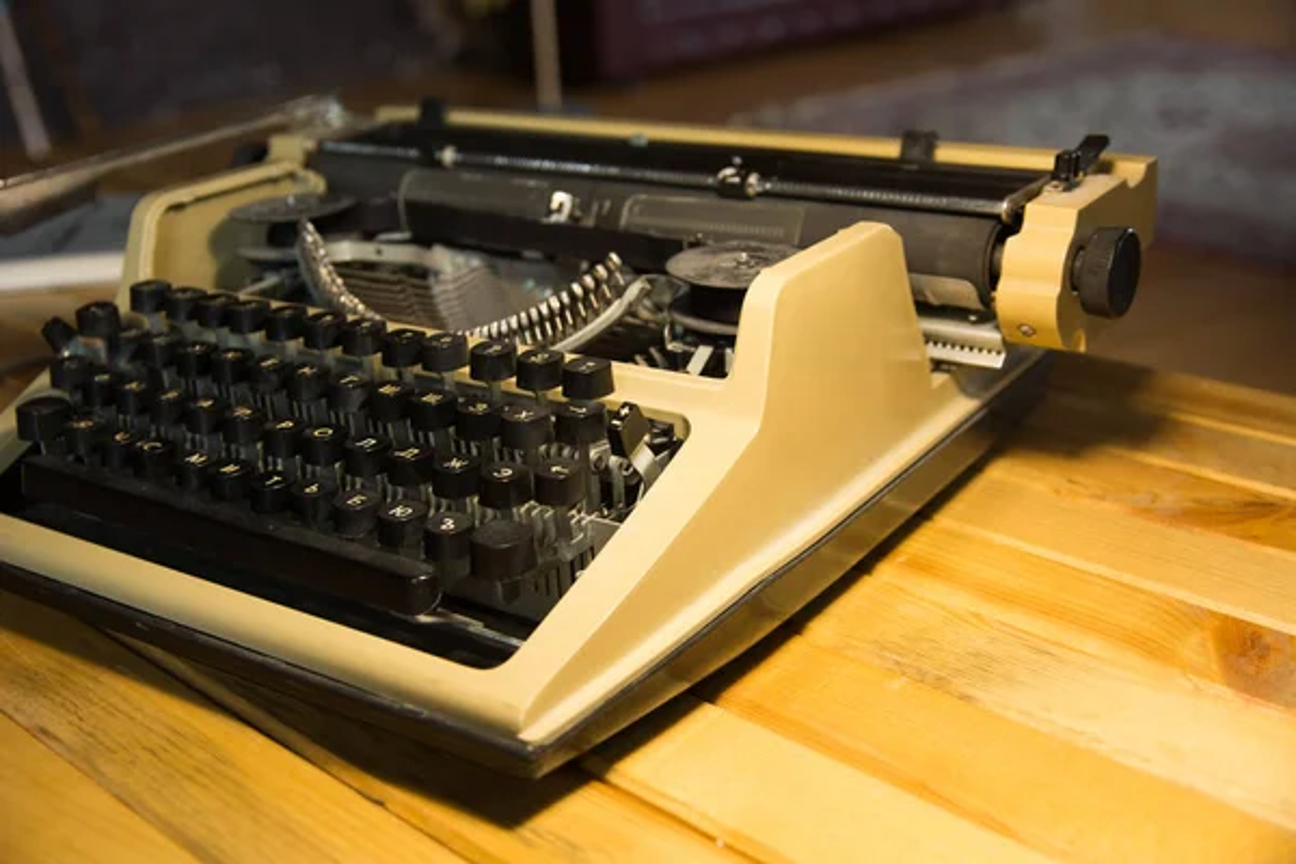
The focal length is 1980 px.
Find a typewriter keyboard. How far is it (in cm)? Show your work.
Position in the image: (340, 450)
Endpoints: (22, 405), (638, 495)
Span in the image = √((638 - 22)² + (495 - 405)²) = 623 px
Actual span ≈ 21.4 cm
Depth = focal length × actual span / span in the image = 1980 × 21.4 / 623 = 68.0 cm
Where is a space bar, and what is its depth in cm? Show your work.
Position in the image: (234, 534)
Endpoints: (22, 469), (437, 599)
Span in the image = √((437 - 22)² + (599 - 469)²) = 435 px
Actual span ≈ 14.6 cm
Depth = focal length × actual span / span in the image = 1980 × 14.6 / 435 = 66.5 cm
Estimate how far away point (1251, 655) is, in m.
0.653
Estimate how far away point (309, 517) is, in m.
0.657
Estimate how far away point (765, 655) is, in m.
0.663
